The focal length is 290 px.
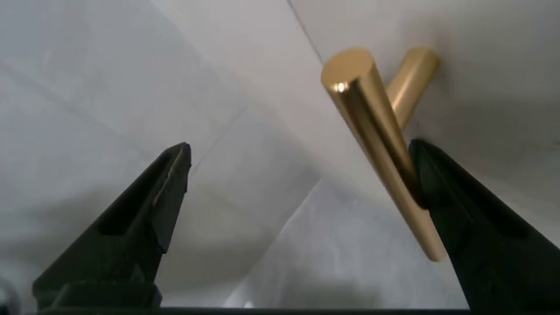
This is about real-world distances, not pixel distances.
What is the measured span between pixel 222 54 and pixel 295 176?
402 mm

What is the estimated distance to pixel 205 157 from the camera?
1.978 feet

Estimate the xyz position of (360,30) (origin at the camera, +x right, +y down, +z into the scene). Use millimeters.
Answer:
(51, -80, 181)

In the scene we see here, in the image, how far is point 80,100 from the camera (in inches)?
17.10

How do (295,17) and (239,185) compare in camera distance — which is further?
(239,185)

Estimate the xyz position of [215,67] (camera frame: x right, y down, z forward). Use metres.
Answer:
(-0.117, -0.163, 0.524)

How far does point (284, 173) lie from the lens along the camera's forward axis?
756mm

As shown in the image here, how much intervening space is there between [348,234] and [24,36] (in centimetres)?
75.6

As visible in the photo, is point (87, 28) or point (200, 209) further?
point (200, 209)

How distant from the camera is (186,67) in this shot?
1.631 ft

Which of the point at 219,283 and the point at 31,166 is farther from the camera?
the point at 219,283

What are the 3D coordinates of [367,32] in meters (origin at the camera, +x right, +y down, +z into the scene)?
(0.054, -0.076, 0.176)

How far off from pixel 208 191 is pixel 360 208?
419mm

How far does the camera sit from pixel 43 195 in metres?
0.467

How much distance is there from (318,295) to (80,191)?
59.6cm

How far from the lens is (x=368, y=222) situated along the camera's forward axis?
76.6 cm

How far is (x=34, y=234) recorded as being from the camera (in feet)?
1.600

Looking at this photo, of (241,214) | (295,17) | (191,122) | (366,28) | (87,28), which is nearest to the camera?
(366,28)

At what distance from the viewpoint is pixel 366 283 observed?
697 mm

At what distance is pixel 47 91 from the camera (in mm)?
407

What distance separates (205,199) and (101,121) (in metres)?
0.271

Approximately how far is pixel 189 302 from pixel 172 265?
159 mm

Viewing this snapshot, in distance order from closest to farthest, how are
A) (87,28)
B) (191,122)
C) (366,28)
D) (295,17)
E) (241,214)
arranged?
(366,28) → (295,17) → (87,28) → (191,122) → (241,214)
